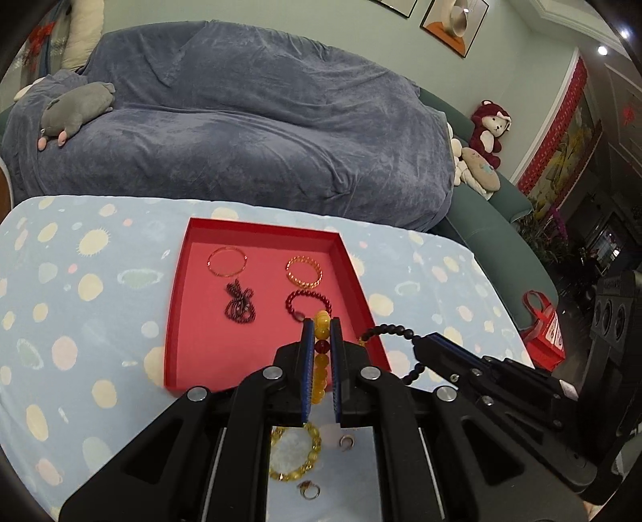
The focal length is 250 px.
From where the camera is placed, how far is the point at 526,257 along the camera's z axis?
101.0 cm

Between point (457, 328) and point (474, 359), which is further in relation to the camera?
point (457, 328)

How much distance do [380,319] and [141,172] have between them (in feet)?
2.80

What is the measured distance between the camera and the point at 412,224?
3.885 ft

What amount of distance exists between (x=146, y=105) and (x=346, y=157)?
104.4 centimetres

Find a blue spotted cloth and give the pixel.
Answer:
[80,321]

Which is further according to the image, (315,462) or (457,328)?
(457,328)

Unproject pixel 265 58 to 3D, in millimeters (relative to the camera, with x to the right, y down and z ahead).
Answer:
(-279, -1007, 898)

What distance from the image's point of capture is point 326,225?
1.652 feet

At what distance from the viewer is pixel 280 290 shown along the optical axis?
0.35 m

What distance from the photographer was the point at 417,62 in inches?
50.24

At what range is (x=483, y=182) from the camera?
150.1 centimetres

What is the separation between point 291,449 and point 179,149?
86.6cm

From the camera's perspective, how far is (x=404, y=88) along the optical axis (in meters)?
1.24

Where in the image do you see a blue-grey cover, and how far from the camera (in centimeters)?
[241,121], 87.3 centimeters

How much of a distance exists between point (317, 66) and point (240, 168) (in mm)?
821

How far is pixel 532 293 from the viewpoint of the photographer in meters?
0.78

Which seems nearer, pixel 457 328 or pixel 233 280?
pixel 233 280

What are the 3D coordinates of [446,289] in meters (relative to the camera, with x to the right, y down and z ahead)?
(0.276, 0.062, 0.494)
